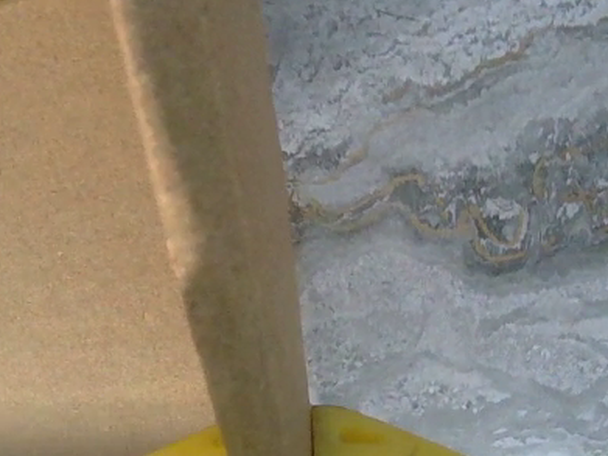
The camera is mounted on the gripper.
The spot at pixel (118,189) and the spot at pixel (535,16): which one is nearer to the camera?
the spot at pixel (118,189)

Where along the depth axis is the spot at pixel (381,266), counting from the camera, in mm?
around 192 mm

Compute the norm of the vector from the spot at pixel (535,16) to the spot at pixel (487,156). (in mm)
around 49 mm

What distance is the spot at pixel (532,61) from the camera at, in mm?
around 196 mm

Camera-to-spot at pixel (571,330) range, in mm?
around 197 mm

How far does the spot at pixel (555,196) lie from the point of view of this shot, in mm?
around 197 mm

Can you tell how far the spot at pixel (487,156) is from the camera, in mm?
around 195 mm

